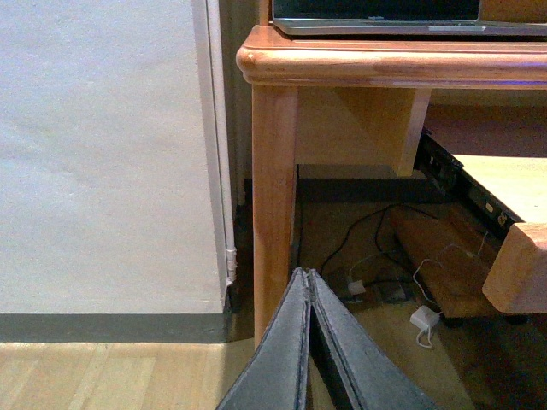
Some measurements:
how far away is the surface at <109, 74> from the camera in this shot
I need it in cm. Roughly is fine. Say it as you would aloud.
fifty-four centimetres
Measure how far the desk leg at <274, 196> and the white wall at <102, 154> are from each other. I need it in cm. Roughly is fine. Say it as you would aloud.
forty-three centimetres
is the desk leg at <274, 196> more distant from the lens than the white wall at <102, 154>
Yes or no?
no
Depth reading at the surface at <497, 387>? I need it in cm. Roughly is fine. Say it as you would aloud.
eighty-one centimetres
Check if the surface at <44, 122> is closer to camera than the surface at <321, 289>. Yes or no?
no
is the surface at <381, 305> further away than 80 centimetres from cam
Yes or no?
yes
